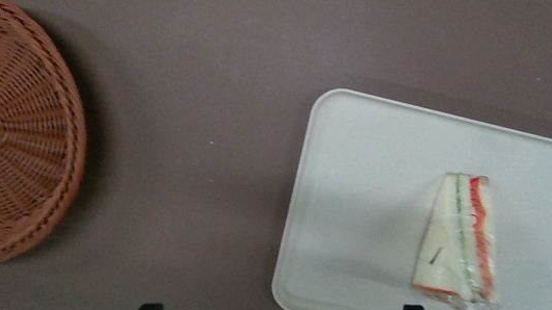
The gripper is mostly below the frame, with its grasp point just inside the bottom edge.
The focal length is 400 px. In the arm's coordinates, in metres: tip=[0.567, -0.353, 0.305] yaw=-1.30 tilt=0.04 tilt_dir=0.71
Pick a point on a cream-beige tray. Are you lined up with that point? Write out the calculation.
Cream-beige tray: at (366, 175)
Going straight down, the gripper lands at: (308, 191)
Error right in the image ~ 0.065 m
Error up in the image ~ 0.017 m
Image right, in the arm's axes = (cos(yaw), sin(yaw)) = (cos(-1.30), sin(-1.30)) = (0.267, -0.964)
Image up, in the arm's axes = (-sin(yaw), cos(yaw)) = (0.964, 0.267)
Move = error right * image right + error up * image up = 0.065 * (0.267, -0.964) + 0.017 * (0.964, 0.267) = (0.034, -0.058) m
Target = tip + move = (0.567, -0.353) + (0.034, -0.058) = (0.601, -0.411) m
Length of the move = sqrt(0.034**2 + (-0.058)**2) = 0.067 m
Lined up (within 0.02 m)? 0.067 >= 0.02, so no
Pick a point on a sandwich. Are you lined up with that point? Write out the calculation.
Sandwich: at (458, 243)
Going straight down, the gripper lands at: (308, 191)
Error right in the image ~ 0.169 m
Error up in the image ~ -0.059 m
Image right, in the arm's axes = (cos(yaw), sin(yaw)) = (cos(-1.30), sin(-1.30)) = (0.267, -0.964)
Image up, in the arm's axes = (-sin(yaw), cos(yaw)) = (0.964, 0.267)
Move = error right * image right + error up * image up = 0.169 * (0.267, -0.964) + (-0.059) * (0.964, 0.267) = (-0.012, -0.179) m
Target = tip + move = (0.567, -0.353) + (-0.012, -0.179) = (0.555, -0.532) m
Length of the move = sqrt((-0.012)**2 + (-0.179)**2) = 0.179 m
Lined up (within 0.02 m)? 0.179 >= 0.02, so no
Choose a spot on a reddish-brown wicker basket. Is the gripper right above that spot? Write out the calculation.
Reddish-brown wicker basket: at (23, 133)
Going straight down, the gripper lands at: (308, 191)
Error right in the image ~ -0.314 m
Error up in the image ~ 0.068 m
Image right, in the arm's axes = (cos(yaw), sin(yaw)) = (cos(-1.30), sin(-1.30)) = (0.267, -0.964)
Image up, in the arm's axes = (-sin(yaw), cos(yaw)) = (0.964, 0.267)
Move = error right * image right + error up * image up = -0.314 * (0.267, -0.964) + 0.068 * (0.964, 0.267) = (-0.018, 0.321) m
Target = tip + move = (0.567, -0.353) + (-0.018, 0.321) = (0.549, -0.032) m
Length of the move = sqrt((-0.018)**2 + 0.321**2) = 0.322 m
Lined up (within 0.02 m)? 0.322 >= 0.02, so no
